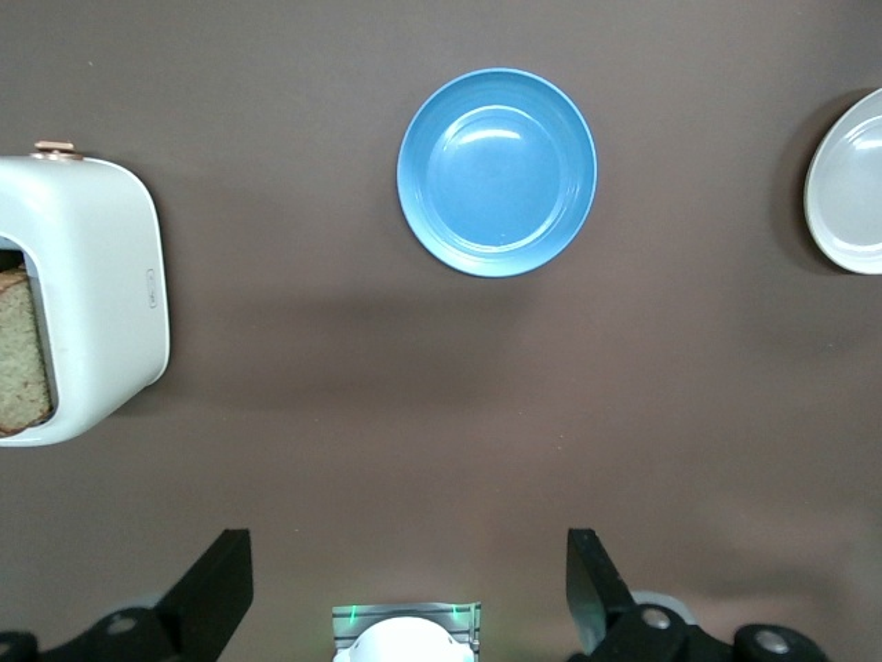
[INFO] left or right from the fingertips to the bread slice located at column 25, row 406: Left
[INFO] the bread slice offset from the fingertips along pointing direction: 22.6 cm
